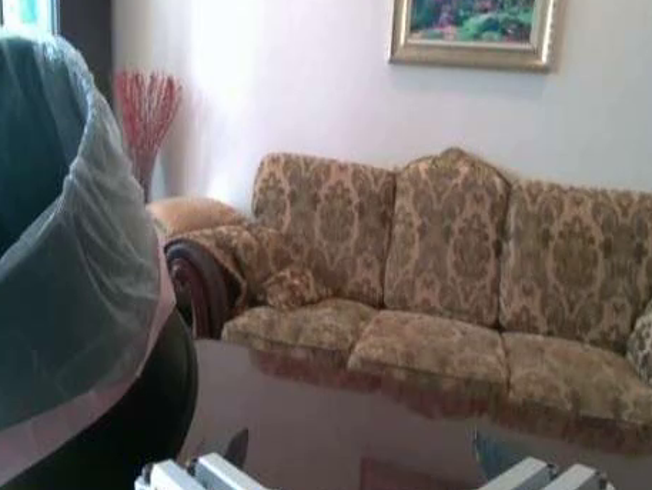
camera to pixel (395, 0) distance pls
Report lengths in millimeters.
Around 2497 millimeters.
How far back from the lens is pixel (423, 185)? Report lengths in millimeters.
Roughly 2269 millimeters.
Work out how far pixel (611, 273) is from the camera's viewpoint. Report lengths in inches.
Maybe 77.3 inches.
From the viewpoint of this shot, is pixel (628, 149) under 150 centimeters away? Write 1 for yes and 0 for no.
0
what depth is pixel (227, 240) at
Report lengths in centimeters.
Estimated at 205.4 centimeters.
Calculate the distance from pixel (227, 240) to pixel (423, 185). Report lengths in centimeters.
Looks like 95.1 centimeters.
